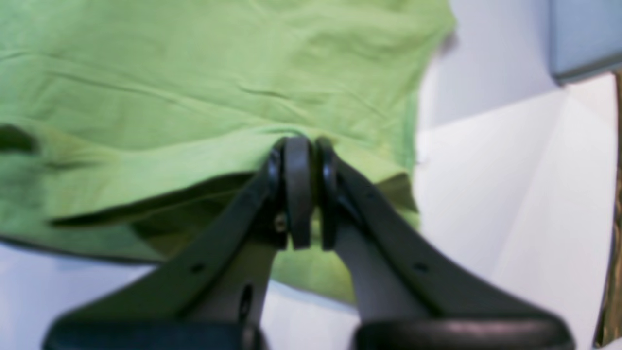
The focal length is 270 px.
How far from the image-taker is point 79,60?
0.543 ft

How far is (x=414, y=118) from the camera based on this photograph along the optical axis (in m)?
0.223

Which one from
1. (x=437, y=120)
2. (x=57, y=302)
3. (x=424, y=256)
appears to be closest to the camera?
(x=424, y=256)

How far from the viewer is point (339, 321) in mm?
197

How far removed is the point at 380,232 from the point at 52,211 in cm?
17.6

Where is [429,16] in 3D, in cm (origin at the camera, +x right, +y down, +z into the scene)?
(10.4, -14.0, 23.4)

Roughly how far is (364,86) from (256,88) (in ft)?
0.278

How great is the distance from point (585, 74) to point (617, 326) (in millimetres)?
265

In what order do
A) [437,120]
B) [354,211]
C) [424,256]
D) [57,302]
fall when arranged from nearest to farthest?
1. [424,256]
2. [354,211]
3. [57,302]
4. [437,120]

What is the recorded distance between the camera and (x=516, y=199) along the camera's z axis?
246mm

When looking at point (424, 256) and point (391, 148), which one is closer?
point (424, 256)

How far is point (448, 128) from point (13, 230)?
0.303 m

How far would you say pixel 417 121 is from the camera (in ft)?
0.733

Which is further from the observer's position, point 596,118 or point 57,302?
point 596,118

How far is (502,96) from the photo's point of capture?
0.248 meters

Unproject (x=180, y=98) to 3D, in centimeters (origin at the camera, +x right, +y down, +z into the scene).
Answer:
(-8.8, -5.2, 17.9)

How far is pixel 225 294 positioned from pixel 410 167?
19.1cm

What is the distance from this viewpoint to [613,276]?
27.4 centimetres

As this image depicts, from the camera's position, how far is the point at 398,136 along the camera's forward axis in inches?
8.58

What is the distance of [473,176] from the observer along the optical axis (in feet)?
0.769

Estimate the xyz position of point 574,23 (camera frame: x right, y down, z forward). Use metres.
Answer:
(0.260, -0.151, 0.258)

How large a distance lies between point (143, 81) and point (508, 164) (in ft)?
1.002

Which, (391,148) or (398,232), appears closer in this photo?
(398,232)
